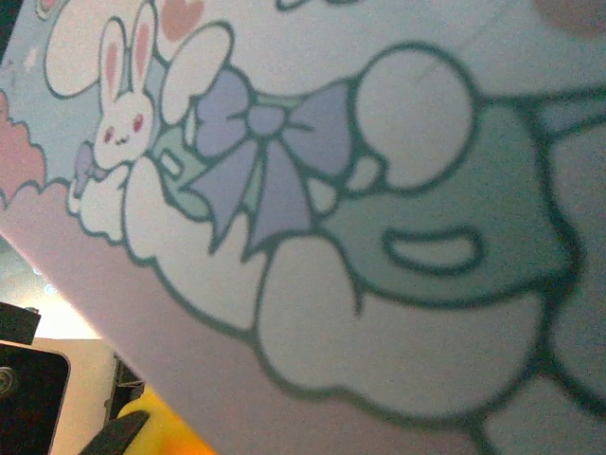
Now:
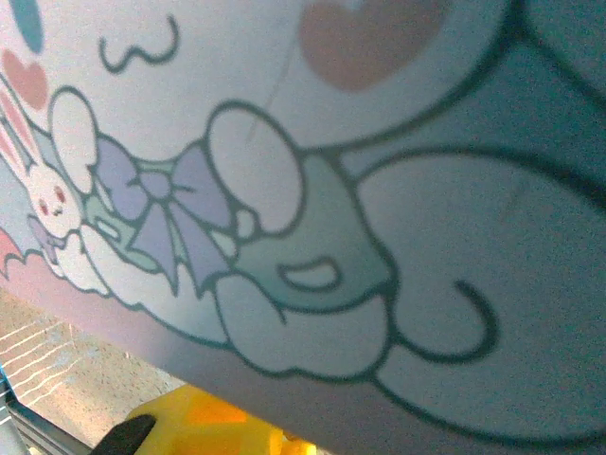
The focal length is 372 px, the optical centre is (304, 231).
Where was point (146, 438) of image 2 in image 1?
on the gripper
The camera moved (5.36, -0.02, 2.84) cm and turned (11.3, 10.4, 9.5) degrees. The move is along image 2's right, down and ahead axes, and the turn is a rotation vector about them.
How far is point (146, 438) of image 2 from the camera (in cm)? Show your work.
In image 1: it moves with the camera, so can't triangulate
Estimated depth ≈ 5.6 cm
